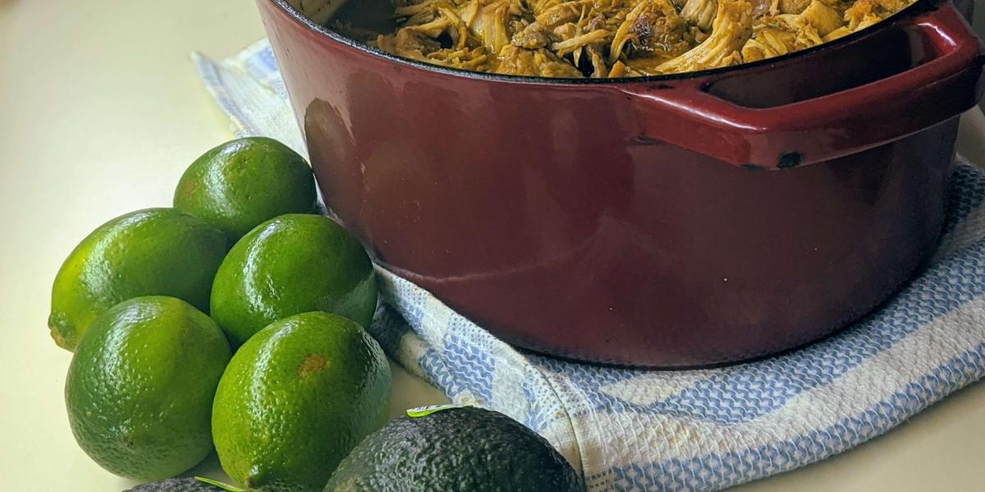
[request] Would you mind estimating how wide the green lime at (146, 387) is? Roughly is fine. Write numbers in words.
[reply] six centimetres
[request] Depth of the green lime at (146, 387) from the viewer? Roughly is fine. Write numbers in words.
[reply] fifty centimetres
